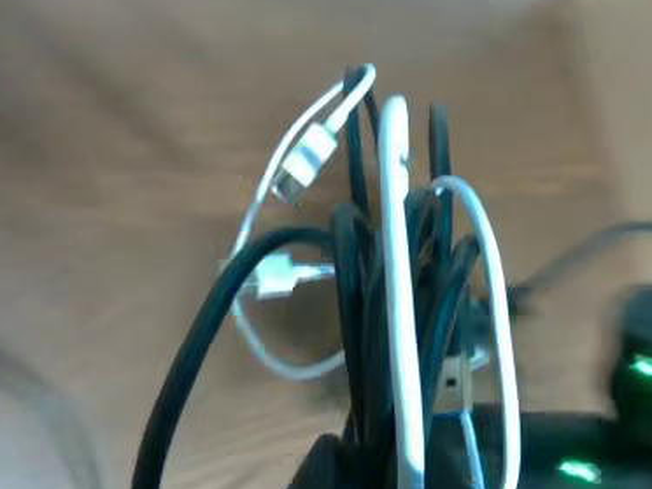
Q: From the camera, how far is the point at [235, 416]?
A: Looks like 398 mm.
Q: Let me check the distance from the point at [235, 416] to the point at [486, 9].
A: roughly 616 mm
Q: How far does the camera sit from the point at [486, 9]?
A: Around 744 mm.
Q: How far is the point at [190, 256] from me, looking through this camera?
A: The depth is 406 mm.
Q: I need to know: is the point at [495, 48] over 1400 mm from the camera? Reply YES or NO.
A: NO
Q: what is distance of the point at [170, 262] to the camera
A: The depth is 396 mm.
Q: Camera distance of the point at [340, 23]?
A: 558 mm from the camera.
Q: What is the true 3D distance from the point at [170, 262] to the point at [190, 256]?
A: Close to 15 mm.
